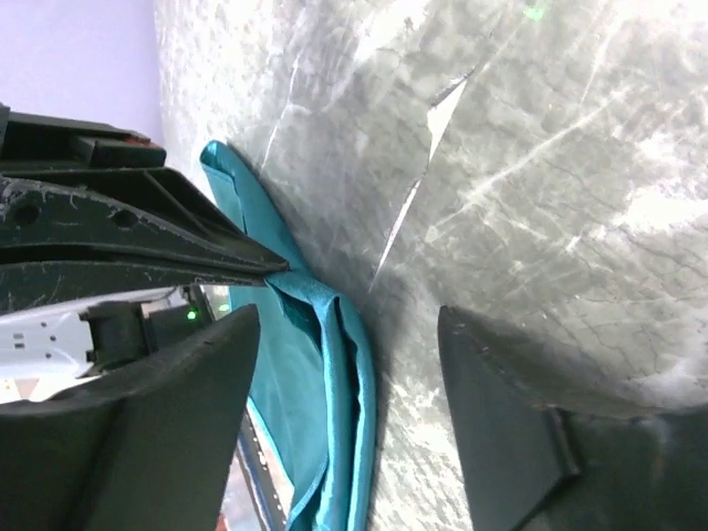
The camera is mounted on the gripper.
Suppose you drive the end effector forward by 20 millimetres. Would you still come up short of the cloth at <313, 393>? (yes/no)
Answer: yes
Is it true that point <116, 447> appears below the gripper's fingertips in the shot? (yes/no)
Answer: yes
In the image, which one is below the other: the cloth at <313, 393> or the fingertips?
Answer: the cloth at <313, 393>
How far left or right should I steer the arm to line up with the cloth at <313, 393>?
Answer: left by 26 millimetres
